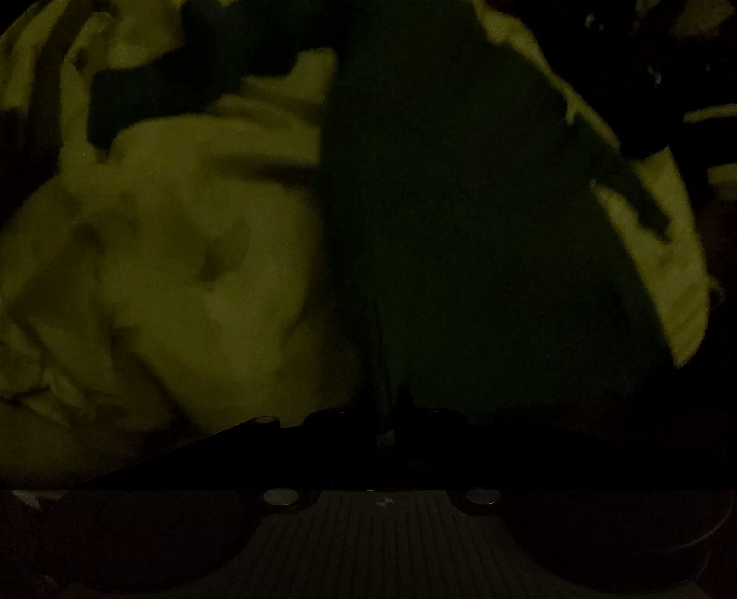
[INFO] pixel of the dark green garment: [460, 207]
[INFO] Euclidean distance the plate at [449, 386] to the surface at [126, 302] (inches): no plate visible
